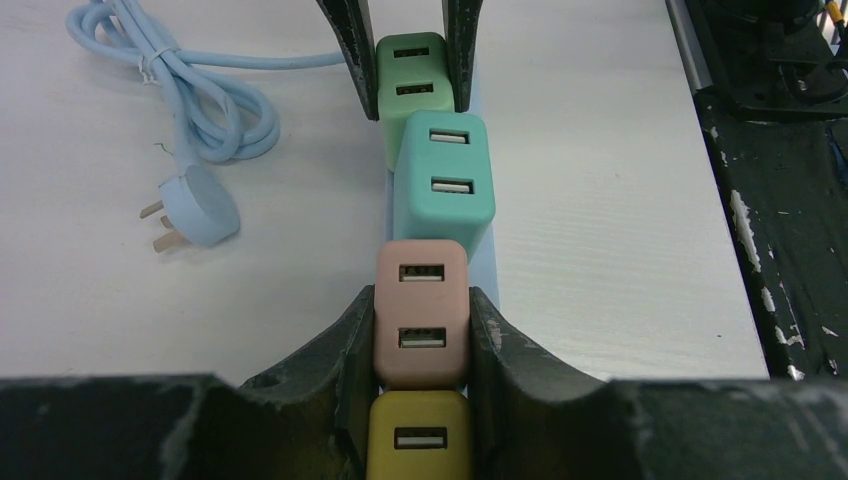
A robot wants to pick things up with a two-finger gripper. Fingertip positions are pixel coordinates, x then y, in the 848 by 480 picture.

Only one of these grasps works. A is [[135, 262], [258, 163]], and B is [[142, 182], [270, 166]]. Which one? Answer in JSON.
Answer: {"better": "A", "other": "slips"}

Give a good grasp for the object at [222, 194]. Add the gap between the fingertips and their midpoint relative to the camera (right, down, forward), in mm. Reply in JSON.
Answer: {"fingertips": [[163, 235], [252, 200]], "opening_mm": 45, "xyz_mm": [-110, -12, 212]}

